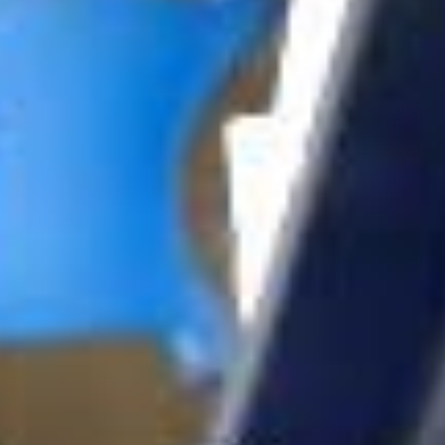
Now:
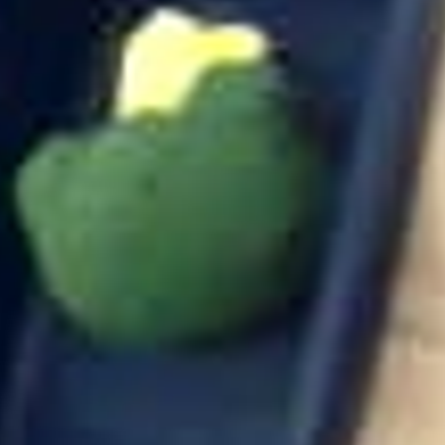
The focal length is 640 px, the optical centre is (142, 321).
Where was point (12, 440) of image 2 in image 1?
out of view
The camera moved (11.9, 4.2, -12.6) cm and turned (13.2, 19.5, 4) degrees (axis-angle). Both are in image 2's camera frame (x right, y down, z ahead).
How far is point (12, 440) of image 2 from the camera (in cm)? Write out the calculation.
In image 1: out of view, so can't triangulate
Depth by eye ~ 37.3 cm
